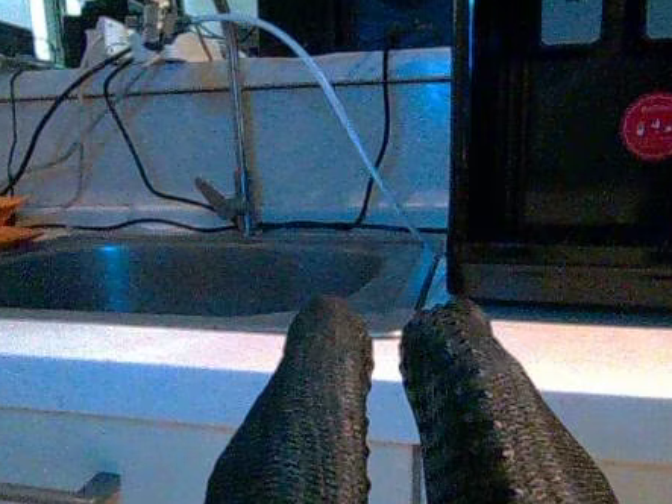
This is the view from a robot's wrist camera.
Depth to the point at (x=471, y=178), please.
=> 45.9 cm
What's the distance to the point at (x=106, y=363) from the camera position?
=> 34.1 cm
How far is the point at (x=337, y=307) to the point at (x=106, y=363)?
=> 27.9 cm
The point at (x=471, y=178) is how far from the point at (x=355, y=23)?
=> 50.4 cm
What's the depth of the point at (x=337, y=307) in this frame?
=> 10.1 cm
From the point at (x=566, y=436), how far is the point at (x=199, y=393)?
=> 28.6 cm
